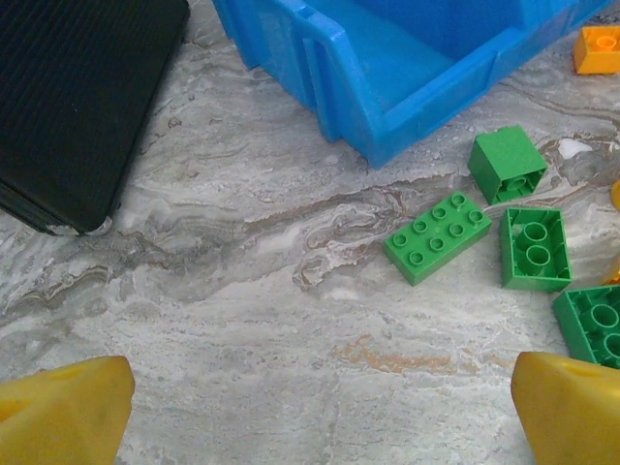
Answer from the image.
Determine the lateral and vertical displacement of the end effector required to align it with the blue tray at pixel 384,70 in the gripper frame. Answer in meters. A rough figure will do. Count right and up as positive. (0.06, 0.06)
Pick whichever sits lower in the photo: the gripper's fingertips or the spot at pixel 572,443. the spot at pixel 572,443
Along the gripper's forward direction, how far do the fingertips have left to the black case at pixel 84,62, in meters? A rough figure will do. 0.24
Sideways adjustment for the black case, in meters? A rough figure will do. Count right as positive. -0.18
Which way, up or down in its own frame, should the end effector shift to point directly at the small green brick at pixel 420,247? down
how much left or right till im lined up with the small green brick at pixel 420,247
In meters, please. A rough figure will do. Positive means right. 0.06
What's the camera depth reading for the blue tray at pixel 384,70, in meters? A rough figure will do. 0.35
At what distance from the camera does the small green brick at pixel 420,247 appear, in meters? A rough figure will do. 0.24
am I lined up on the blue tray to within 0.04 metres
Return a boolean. false
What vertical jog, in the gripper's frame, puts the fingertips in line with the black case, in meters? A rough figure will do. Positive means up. 0.07
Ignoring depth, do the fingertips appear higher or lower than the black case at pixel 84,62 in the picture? lower
